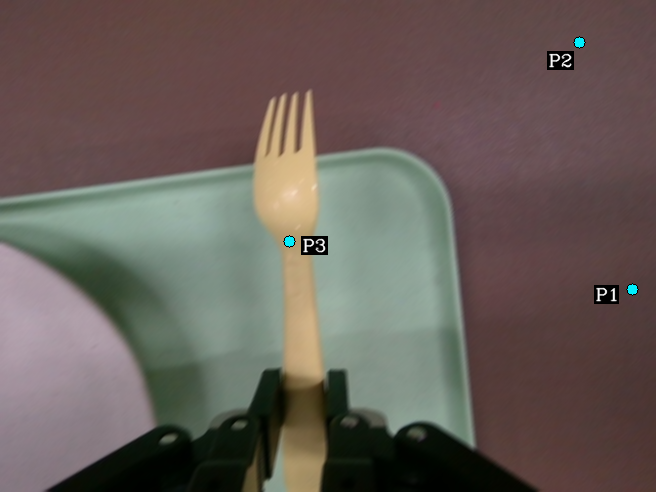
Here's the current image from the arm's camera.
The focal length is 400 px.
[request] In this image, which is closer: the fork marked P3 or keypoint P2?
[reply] The fork marked P3 is closest.
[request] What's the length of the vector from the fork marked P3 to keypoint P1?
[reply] Just about 8 inches.
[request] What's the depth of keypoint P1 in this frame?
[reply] It's roughly 8 inches from the lens.
